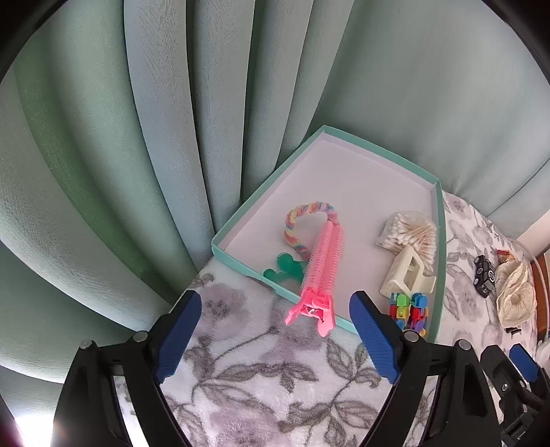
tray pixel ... (439,241)
